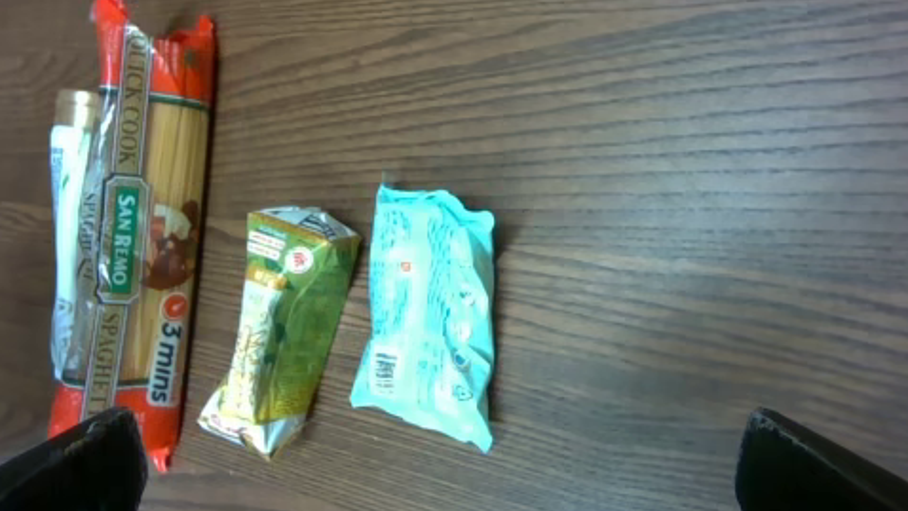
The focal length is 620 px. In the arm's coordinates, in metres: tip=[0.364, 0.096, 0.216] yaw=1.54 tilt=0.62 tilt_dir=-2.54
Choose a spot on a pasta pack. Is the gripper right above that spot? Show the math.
Pasta pack: pixel (128, 135)
Going straight down, the gripper lands at: (617, 314)
Offset right in the image ≈ -0.283 m
Offset up in the image ≈ 0.101 m
Image right, in the arm's axes = (cos(yaw), sin(yaw)) = (cos(1.54), sin(1.54)) = (0.031, 1.000)
Image up, in the arm's axes = (-sin(yaw), cos(yaw)) = (-1.000, 0.031)
Move = offset right · image right + offset up · image up = -0.283 · (0.031, 1.000) + 0.101 · (-1.000, 0.031) = (-0.110, -0.280) m
Goal = tip + move = (0.364, 0.096) + (-0.110, -0.280) = (0.254, -0.184) m
Distance to move = √((-0.110)² + (-0.280)²) = 0.301 m
Lined up (within 0.02 m)? 0.301 ≥ 0.02, so no
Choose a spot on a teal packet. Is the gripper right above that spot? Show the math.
Teal packet: pixel (428, 356)
Going straight down, the gripper lands at: (617, 314)
Offset right in the image ≈ -0.091 m
Offset up in the image ≈ -0.023 m
Image right, in the arm's axes = (cos(yaw), sin(yaw)) = (cos(1.54), sin(1.54)) = (0.031, 1.000)
Image up, in the arm's axes = (-sin(yaw), cos(yaw)) = (-1.000, 0.031)
Move = offset right · image right + offset up · image up = -0.091 · (0.031, 1.000) + (-0.023) · (-1.000, 0.031) = (0.020, -0.092) m
Goal = tip + move = (0.364, 0.096) + (0.020, -0.092) = (0.384, 0.004) m
Distance to move = √(0.020² + (-0.092)²) = 0.094 m
Lined up (within 0.02 m)? 0.094 ≥ 0.02, so no
